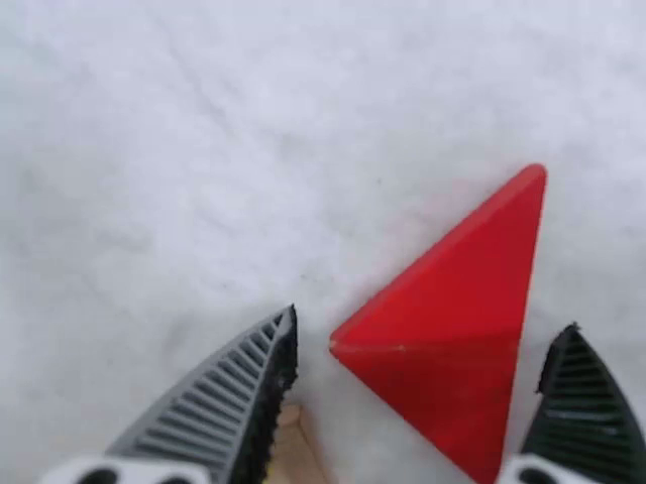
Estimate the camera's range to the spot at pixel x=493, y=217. 10.6 cm
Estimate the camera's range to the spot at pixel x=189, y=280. 12.0 cm
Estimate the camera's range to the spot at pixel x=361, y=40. 9.6 cm
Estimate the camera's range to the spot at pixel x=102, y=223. 11.4 cm
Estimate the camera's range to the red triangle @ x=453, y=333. 11.8 cm
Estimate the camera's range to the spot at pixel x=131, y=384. 13.3 cm
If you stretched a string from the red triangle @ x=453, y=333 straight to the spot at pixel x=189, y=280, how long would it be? 7.0 cm
